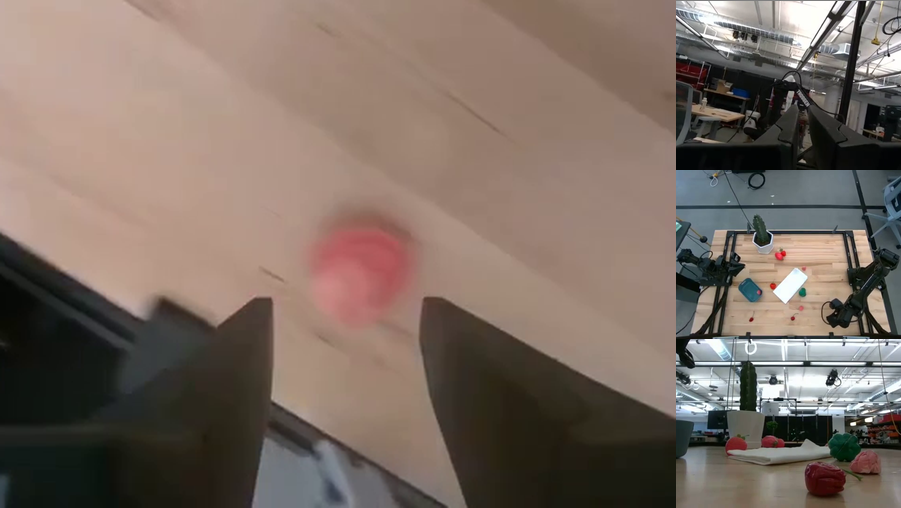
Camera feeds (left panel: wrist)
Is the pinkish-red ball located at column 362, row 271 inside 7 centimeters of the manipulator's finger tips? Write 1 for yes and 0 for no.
1
